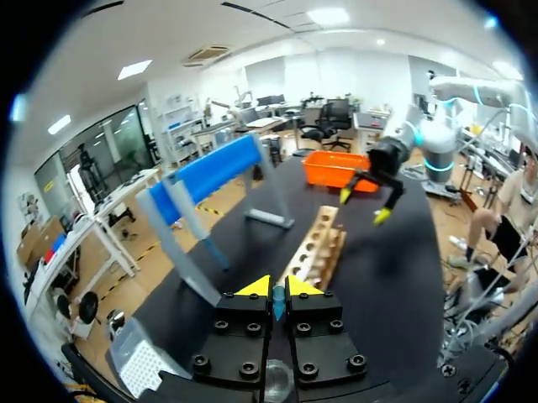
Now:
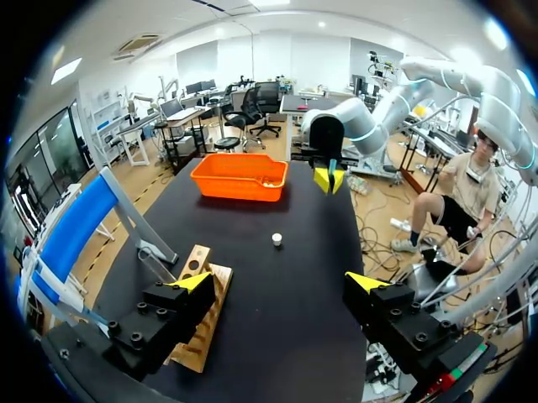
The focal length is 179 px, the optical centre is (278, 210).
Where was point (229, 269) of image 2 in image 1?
[344, 233]
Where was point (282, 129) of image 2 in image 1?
[352, 146]
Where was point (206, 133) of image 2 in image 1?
[281, 143]
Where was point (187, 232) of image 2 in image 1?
[298, 207]
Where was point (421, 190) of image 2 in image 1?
[477, 209]
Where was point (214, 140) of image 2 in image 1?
[289, 151]
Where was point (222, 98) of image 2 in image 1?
[298, 111]
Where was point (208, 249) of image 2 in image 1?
[335, 209]
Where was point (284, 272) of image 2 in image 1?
[384, 239]
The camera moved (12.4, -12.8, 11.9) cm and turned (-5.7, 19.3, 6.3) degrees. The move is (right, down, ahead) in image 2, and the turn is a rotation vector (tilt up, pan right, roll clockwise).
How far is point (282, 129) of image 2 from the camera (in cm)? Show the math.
In image 1: (352, 146)
Lens distortion: too large to triangulate
Estimated depth ≈ 318.0 cm
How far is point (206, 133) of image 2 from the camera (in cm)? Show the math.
In image 1: (281, 143)
Lens distortion: too large to triangulate
Estimated depth ≈ 262.9 cm
